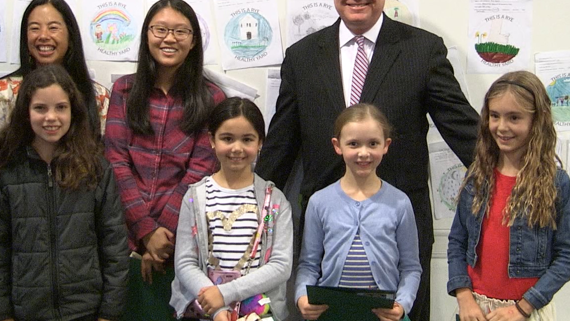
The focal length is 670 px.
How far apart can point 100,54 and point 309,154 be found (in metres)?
0.88

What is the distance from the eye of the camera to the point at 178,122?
2208mm

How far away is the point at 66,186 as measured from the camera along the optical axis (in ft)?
6.35

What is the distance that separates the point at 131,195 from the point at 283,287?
57 cm

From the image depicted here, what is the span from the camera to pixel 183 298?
1993 millimetres

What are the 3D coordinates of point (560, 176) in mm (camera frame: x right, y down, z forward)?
(744, 46, 1875)

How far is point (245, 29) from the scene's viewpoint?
8.09ft

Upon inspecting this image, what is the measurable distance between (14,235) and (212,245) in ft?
1.94

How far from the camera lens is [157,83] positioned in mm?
2259

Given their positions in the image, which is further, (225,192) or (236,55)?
(236,55)

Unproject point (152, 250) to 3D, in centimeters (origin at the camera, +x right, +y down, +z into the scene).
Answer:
(-43, 29, 211)

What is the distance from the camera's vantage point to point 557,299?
8.38 feet

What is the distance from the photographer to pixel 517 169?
191 cm

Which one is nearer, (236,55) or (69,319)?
(69,319)

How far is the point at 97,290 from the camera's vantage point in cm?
198

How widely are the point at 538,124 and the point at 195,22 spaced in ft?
3.66

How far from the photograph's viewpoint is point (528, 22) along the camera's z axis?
2491 millimetres

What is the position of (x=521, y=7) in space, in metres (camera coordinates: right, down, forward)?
(0.84, -0.54, 2.49)

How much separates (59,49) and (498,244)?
1540 millimetres

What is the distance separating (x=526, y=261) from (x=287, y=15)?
119cm
